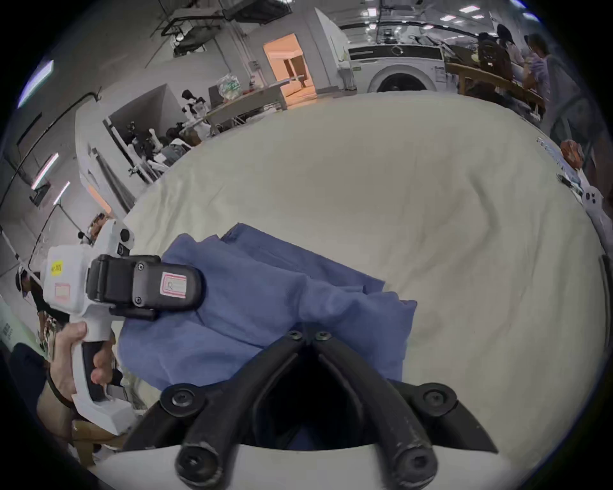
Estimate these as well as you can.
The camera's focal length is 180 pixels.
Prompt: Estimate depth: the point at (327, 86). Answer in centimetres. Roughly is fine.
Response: Close to 401 centimetres.

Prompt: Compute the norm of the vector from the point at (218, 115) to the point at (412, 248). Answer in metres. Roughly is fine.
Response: ~1.47 metres

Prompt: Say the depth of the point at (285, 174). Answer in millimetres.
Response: Close to 259 millimetres.

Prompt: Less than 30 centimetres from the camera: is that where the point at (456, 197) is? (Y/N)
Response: Y

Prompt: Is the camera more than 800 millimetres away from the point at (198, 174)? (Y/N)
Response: N

